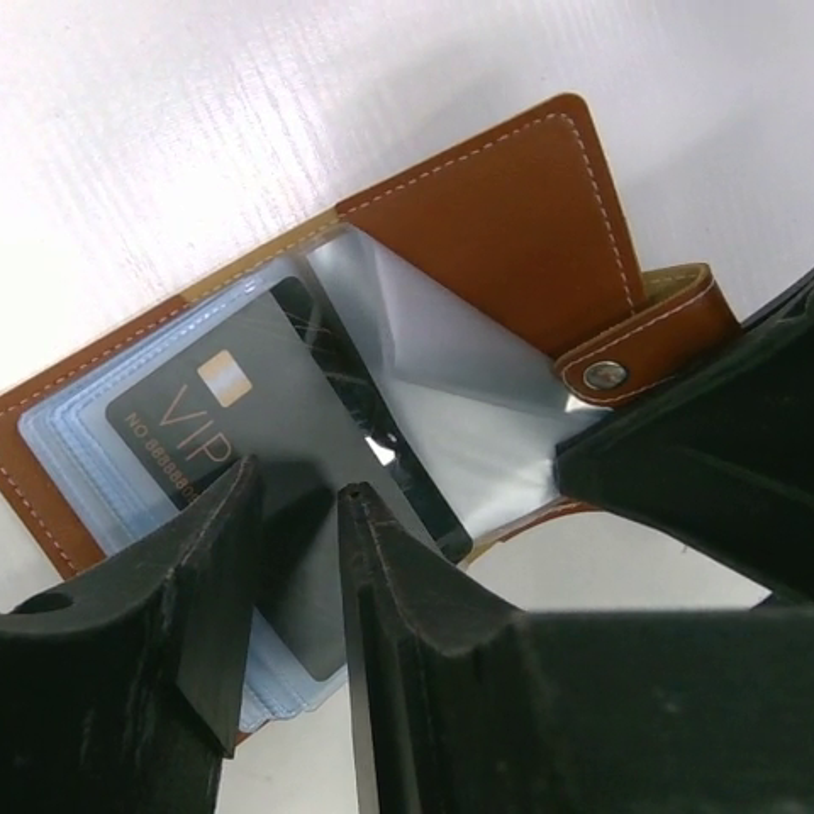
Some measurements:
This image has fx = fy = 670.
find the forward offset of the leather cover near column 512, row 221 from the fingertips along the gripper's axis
The forward distance from the fingertips along the gripper's pointing direction to the leather cover near column 512, row 221 is 42 millimetres.

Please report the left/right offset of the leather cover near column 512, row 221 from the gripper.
Measured left/right from the fingertips, the leather cover near column 512, row 221 sits 48 millimetres to the right.

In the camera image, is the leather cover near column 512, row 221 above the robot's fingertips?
Yes.

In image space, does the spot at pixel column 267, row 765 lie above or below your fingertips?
In the photo, the spot at pixel column 267, row 765 is below the fingertips.

